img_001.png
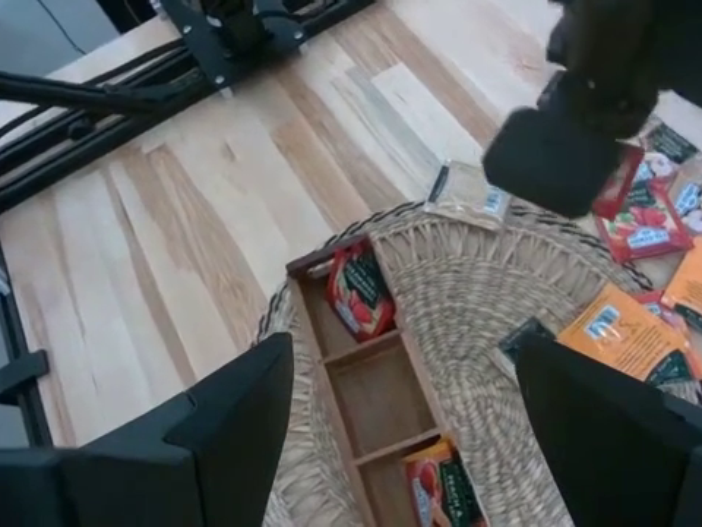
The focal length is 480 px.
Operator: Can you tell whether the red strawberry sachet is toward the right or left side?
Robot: right
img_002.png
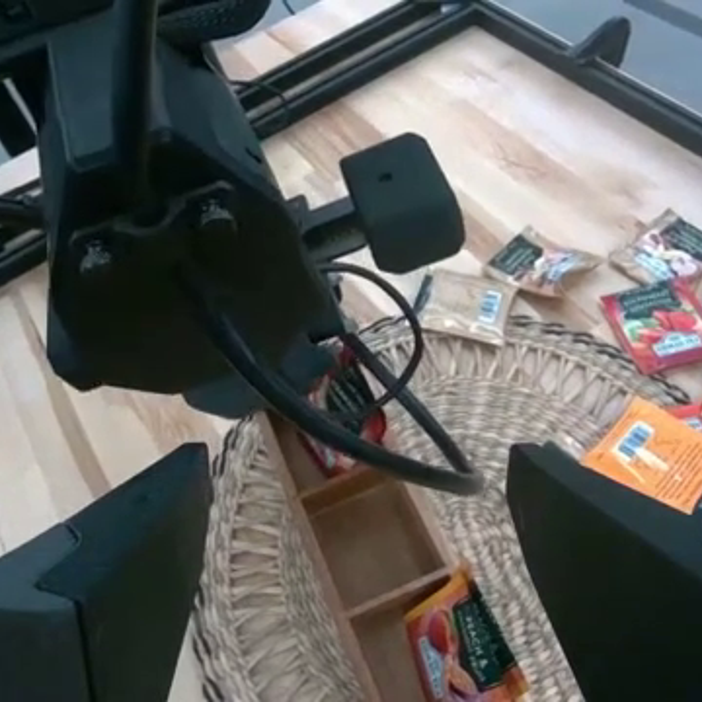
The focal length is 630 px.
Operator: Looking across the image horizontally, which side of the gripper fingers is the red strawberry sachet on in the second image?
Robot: right
